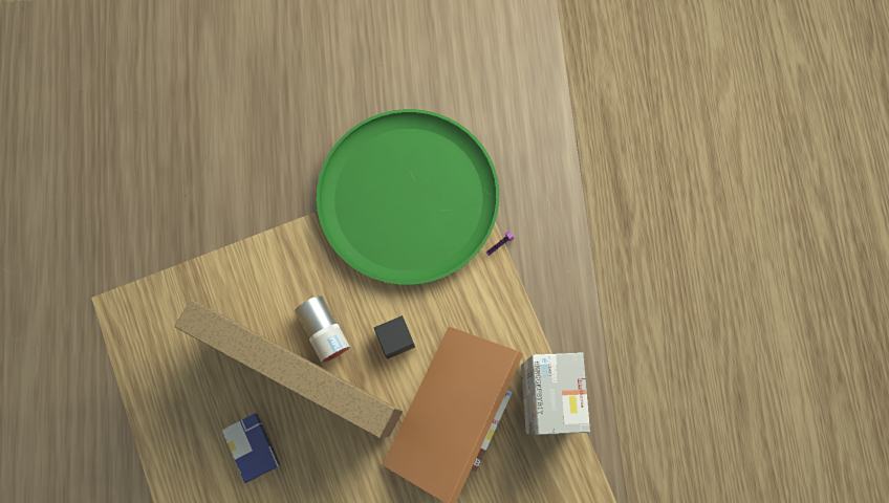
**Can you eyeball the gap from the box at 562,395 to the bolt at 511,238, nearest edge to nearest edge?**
11.9 centimetres

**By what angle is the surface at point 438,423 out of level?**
40°

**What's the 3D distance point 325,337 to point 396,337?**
7.2 centimetres

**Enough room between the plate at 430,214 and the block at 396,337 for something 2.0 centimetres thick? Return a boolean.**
true

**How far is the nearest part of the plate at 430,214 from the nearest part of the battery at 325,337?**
4.3 centimetres

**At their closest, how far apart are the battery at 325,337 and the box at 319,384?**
0.5 centimetres

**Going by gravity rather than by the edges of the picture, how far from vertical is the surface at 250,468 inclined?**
90°

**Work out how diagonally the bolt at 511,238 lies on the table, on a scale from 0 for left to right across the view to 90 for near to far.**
39°

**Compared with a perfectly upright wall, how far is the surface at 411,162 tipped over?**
90°

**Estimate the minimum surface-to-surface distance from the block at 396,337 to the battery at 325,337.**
3.0 centimetres

